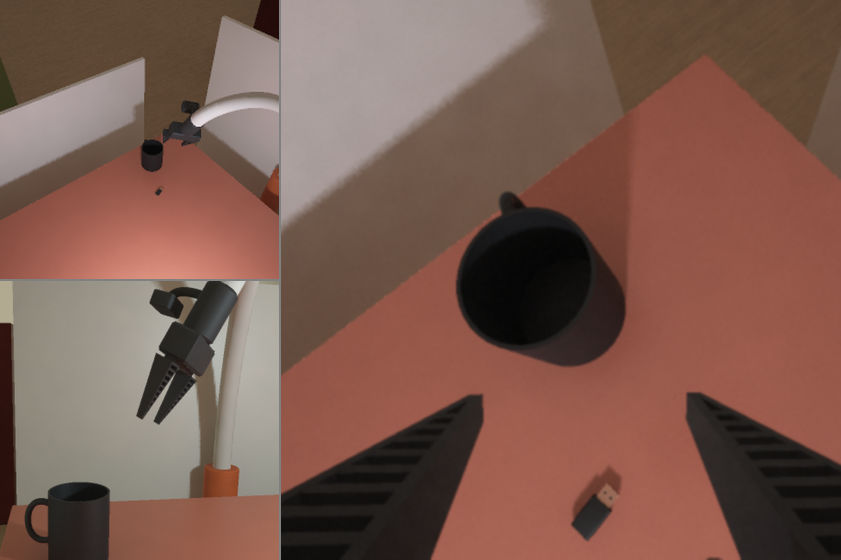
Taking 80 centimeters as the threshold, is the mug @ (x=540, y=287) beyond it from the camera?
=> No
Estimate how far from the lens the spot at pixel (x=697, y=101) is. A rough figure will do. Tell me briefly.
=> Its depth is about 41 centimeters.
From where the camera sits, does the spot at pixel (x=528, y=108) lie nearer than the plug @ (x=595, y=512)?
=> No
